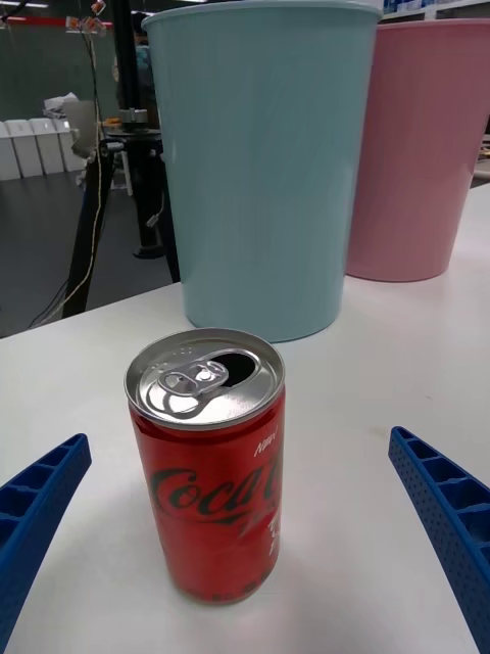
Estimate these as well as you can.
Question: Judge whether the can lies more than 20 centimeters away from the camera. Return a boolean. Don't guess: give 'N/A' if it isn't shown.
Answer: false

